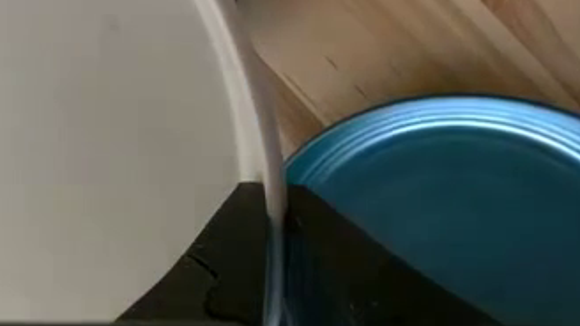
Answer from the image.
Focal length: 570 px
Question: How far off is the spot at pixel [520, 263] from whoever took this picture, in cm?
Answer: It's roughly 27.3 cm from the lens.

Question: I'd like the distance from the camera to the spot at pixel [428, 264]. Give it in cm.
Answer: 28.7 cm from the camera.

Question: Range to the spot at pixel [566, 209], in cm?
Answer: Roughly 25.3 cm.

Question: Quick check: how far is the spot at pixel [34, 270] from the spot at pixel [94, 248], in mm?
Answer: It's about 22 mm.

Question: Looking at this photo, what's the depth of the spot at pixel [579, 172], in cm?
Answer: Roughly 24.2 cm from the viewpoint.

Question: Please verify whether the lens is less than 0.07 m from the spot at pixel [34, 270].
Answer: No.

